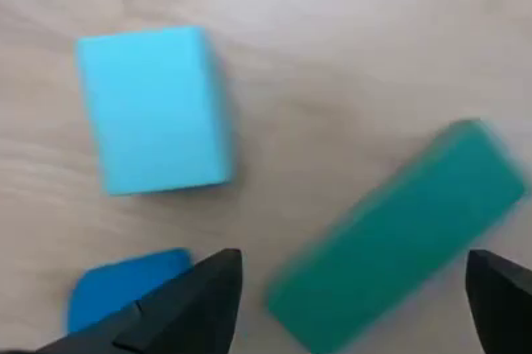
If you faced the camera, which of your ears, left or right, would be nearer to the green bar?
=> left
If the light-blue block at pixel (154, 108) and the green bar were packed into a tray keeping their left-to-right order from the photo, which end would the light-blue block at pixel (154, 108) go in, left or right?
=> left
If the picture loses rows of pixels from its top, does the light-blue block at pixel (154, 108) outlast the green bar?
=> no
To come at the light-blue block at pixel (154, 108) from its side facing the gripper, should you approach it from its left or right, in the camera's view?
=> right
